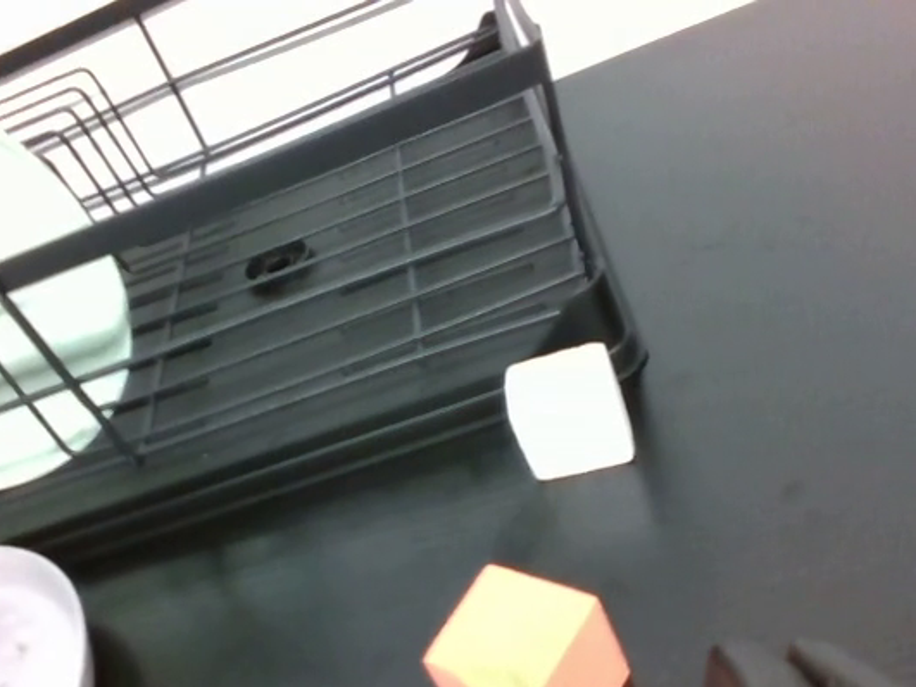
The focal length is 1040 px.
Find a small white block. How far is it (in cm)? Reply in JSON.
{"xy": [564, 404], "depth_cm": 35.9}
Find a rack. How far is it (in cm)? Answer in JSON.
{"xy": [342, 263], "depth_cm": 53.4}
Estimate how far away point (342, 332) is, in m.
0.49
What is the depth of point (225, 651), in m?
0.38
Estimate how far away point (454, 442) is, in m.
0.41
